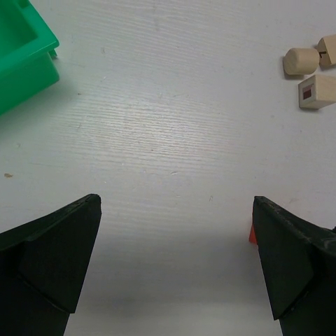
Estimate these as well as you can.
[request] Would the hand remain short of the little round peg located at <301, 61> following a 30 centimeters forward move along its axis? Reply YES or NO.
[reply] NO
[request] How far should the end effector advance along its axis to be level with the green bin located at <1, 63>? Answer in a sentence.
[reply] Looking down the gripper's axis, the fingertips are behind the green bin located at <1, 63> by 9 centimeters.
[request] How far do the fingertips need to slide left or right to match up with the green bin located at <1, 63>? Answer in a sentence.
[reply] With respect to the gripper tips, the lateral displacement of the green bin located at <1, 63> is 12 centimeters to the left.
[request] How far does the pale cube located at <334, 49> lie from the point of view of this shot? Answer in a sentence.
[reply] The estimated depth of the pale cube located at <334, 49> from the camera is 33 centimeters.
